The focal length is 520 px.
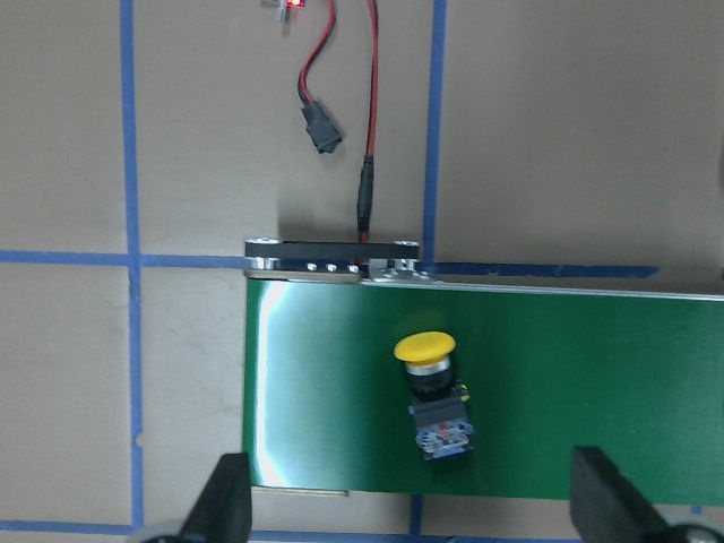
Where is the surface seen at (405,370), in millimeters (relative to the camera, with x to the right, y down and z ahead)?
(28, 66, 359)

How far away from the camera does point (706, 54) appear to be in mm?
401

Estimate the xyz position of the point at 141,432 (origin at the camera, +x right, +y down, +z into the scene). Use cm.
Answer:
(-18.9, 13.5, 44.4)

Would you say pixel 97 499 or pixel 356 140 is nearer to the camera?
pixel 356 140

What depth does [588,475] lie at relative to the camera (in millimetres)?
131

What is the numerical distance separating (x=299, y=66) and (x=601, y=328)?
29.3cm

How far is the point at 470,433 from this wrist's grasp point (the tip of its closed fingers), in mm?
214

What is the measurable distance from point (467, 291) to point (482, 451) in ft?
0.37

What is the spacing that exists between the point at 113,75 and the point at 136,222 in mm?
115

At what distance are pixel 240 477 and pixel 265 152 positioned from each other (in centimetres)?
31.9

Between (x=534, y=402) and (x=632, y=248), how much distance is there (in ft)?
0.52

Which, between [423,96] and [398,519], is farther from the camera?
[398,519]

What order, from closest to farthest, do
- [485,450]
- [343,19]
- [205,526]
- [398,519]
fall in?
[205,526] → [485,450] → [343,19] → [398,519]

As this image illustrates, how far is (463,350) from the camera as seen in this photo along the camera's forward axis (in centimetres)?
35.8

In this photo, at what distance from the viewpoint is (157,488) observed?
45.0cm

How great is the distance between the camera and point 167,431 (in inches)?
17.47

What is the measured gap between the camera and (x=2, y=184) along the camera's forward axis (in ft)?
1.38

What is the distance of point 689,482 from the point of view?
36.6 centimetres

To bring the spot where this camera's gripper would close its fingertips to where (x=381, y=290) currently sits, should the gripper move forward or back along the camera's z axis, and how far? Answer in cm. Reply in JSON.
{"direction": "forward", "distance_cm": 19.3}

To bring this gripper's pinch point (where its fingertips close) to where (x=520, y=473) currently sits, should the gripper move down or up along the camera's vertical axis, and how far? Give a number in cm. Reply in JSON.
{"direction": "down", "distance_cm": 8.2}

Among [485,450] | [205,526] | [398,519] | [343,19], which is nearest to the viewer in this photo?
[205,526]

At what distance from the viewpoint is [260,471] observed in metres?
0.37

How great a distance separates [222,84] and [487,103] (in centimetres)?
20.6

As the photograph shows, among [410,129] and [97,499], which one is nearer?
[410,129]

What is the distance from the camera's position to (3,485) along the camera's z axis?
17.80 inches

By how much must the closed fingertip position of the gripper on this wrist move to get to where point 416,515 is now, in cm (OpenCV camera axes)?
(3.2, 15.0, 29.1)

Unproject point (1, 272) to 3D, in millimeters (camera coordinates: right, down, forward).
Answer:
(-298, -1, 429)
